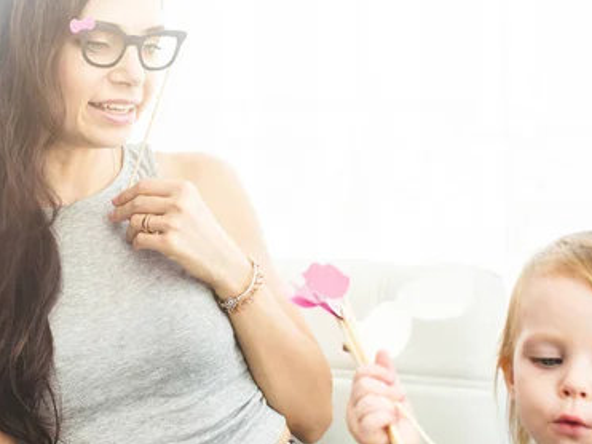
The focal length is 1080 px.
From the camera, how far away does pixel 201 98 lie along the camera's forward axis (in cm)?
198

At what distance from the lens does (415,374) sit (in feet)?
5.37

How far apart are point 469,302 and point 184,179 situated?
1.52ft

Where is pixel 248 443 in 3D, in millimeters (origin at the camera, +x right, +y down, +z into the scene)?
(-63, 289, 1406)

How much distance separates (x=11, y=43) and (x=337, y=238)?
759 mm

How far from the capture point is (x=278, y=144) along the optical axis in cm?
195

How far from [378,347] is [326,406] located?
45 cm

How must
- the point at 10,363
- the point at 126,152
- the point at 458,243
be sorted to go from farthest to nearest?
the point at 458,243 → the point at 126,152 → the point at 10,363

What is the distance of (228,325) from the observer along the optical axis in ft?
4.69

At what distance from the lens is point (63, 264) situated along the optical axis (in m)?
1.39

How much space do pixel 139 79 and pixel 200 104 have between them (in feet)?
2.18

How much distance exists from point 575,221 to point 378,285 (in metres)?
0.38

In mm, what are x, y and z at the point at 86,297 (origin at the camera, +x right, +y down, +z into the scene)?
(-266, 97, 1376)

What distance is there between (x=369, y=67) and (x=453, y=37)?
0.15 meters

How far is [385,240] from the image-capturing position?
190cm

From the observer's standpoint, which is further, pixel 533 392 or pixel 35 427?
pixel 35 427

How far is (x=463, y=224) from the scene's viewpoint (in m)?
1.86

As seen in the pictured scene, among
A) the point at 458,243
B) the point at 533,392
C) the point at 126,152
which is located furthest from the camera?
the point at 458,243

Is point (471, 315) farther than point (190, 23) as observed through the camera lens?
No

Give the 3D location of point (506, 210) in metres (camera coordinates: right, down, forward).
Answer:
(0.36, -0.02, 1.82)

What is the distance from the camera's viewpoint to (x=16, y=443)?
1358mm

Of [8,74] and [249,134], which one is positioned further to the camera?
[249,134]

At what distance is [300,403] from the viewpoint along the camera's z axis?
1.48m
